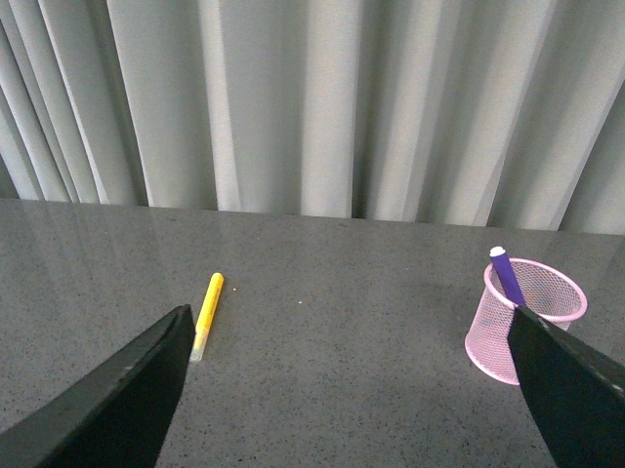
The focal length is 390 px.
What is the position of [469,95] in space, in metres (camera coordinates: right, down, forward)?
(0.239, -0.221, 0.591)

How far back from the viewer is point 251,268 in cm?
53.7

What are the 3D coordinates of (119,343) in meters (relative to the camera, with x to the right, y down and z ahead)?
(-0.205, 0.110, 0.411)

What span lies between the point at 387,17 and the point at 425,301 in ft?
1.271

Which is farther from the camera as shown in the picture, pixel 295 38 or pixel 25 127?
pixel 25 127

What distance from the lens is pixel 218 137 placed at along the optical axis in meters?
0.602

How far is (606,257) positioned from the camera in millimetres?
606

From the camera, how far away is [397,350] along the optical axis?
0.421m

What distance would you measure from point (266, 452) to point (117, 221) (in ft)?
1.541

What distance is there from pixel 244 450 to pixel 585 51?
2.123ft

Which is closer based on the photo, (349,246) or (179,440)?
(179,440)

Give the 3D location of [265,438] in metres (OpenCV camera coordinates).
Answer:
(-0.040, 0.169, 0.329)

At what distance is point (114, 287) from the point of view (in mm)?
490

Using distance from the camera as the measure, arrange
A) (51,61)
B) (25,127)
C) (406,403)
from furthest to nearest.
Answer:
(25,127) > (51,61) > (406,403)

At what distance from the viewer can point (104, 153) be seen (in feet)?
2.041

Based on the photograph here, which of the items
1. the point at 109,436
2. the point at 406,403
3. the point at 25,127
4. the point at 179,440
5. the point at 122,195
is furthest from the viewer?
the point at 122,195

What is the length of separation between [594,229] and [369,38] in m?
0.511

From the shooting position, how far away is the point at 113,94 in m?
0.599

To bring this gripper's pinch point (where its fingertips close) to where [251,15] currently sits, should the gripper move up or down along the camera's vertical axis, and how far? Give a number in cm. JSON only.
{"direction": "up", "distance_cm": 31.7}

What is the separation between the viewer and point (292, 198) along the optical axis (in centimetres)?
69.5

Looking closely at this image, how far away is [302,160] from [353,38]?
0.204m

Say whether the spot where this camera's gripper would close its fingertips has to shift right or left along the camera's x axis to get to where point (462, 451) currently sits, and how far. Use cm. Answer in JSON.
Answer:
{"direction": "right", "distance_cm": 11.8}

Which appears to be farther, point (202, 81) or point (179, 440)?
point (202, 81)

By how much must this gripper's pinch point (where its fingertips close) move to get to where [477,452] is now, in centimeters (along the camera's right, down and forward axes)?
(13.0, 15.9, 22.4)

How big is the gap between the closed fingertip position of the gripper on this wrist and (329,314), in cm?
36.9

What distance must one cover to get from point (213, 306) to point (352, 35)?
0.387 m

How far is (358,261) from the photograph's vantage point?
564 millimetres
